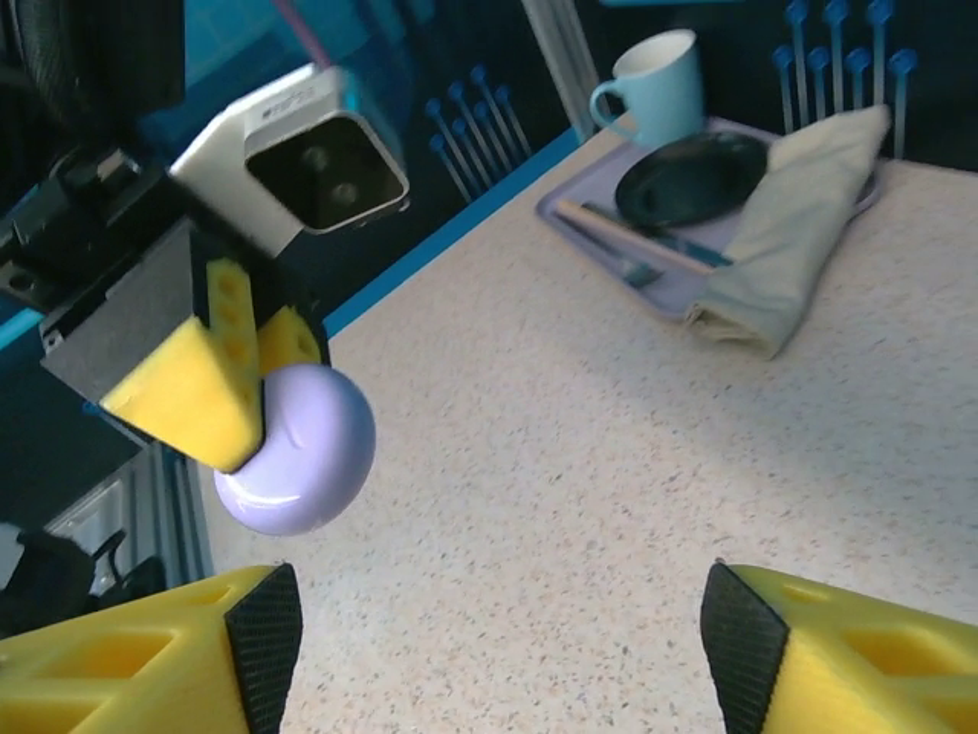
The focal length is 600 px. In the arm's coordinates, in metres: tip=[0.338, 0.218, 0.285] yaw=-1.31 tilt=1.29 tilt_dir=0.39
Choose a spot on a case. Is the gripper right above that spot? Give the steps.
Case: at (298, 448)
Going straight down, the gripper lands: below the image
Offset right in the image ≈ -0.062 m
Offset up in the image ≈ 0.058 m
Image right, in the arm's axes = (cos(yaw), sin(yaw)) = (cos(-1.31), sin(-1.31)) = (0.258, -0.966)
Image up, in the arm's axes = (-sin(yaw), cos(yaw)) = (0.966, 0.258)
Move = offset right × image right + offset up × image up = -0.062 × (0.258, -0.966) + 0.058 × (0.966, 0.258) = (0.040, 0.075) m
Goal = tip + move = (0.338, 0.218) + (0.040, 0.075) = (0.378, 0.293) m
Distance to move = √(0.040² + 0.075²) = 0.085 m
Lined up (within 0.02 m)? 0.085 ≥ 0.02, so no
